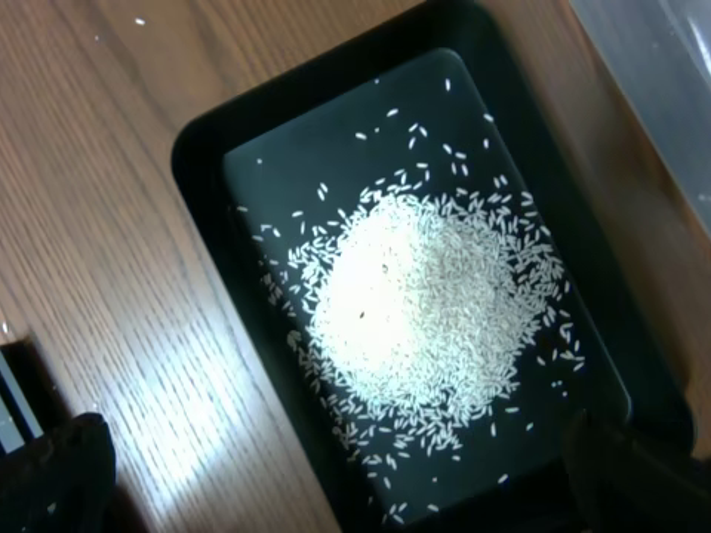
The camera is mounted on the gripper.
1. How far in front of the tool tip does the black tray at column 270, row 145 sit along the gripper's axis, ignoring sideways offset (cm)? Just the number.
21.9
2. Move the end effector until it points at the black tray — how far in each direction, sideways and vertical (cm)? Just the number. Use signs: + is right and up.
[-3.9, 1.1]
